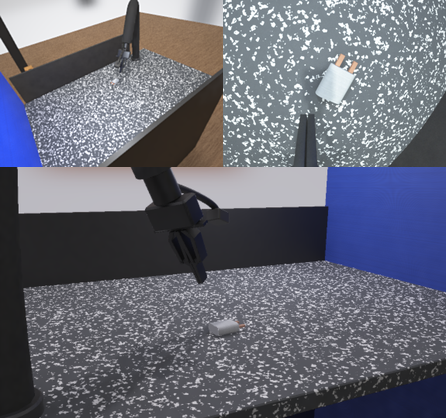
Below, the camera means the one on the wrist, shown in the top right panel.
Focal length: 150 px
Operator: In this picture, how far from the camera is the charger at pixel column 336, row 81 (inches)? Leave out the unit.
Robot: 7.9
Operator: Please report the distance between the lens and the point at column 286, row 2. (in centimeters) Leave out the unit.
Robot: 16.7
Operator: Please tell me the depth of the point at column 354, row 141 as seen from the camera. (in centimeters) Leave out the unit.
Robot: 26.7
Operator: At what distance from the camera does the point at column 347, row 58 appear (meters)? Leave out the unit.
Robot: 0.213
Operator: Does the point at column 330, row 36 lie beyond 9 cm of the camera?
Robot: Yes.
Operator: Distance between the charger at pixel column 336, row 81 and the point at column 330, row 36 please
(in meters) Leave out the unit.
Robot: 0.062
